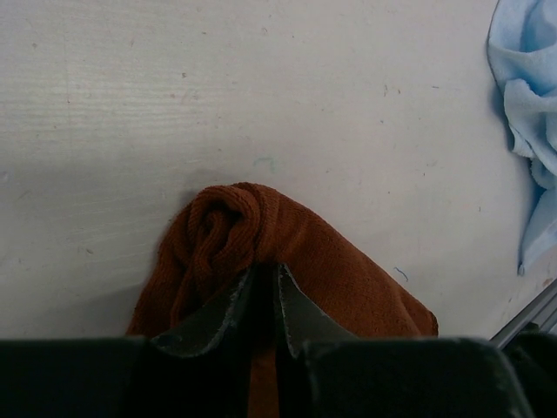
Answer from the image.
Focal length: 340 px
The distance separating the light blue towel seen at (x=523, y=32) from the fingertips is thirty-five centimetres.
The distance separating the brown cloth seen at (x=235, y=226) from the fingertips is three centimetres.
